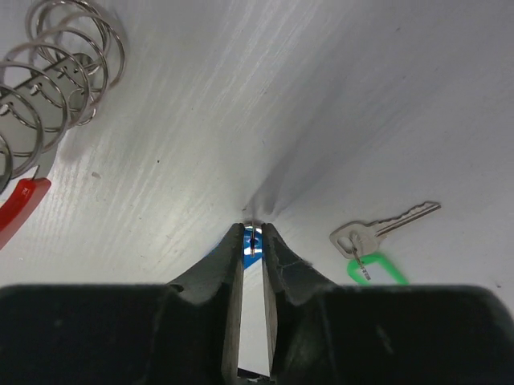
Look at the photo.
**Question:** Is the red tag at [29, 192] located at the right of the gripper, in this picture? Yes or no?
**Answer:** No

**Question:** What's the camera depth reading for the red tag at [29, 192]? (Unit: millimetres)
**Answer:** 118 mm

